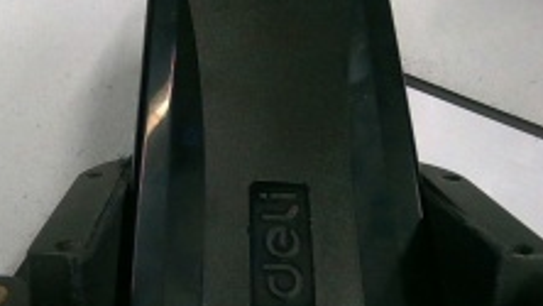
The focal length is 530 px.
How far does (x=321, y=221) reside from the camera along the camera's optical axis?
3.09 inches

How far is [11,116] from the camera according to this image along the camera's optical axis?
0.412 ft

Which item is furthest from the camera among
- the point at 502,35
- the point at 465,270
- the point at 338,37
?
the point at 502,35

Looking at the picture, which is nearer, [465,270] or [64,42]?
[465,270]

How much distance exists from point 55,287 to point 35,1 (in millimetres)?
107

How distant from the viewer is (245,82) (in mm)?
87

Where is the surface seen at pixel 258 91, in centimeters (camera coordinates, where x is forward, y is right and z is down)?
(8.7, -0.2, -1.0)

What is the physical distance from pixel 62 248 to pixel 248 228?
26 millimetres

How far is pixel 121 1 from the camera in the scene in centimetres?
14.5

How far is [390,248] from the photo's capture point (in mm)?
78

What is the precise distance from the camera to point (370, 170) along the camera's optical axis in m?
0.083

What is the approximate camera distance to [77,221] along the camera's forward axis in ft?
0.228

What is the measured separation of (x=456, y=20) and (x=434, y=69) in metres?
0.020

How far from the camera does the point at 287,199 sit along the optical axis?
79 mm

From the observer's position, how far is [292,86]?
88 millimetres

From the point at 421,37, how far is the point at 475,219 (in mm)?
92

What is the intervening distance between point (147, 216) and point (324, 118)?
3.2cm

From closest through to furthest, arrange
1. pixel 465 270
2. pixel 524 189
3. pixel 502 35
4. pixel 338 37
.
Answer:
pixel 465 270 → pixel 338 37 → pixel 524 189 → pixel 502 35

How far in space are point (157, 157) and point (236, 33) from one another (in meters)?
0.027

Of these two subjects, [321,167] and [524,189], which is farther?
[524,189]

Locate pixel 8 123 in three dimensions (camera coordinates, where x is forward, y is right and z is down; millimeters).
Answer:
(125, -64, -7)

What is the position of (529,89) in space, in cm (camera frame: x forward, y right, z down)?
(15.1, 6.9, -1.7)

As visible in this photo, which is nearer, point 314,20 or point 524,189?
point 314,20
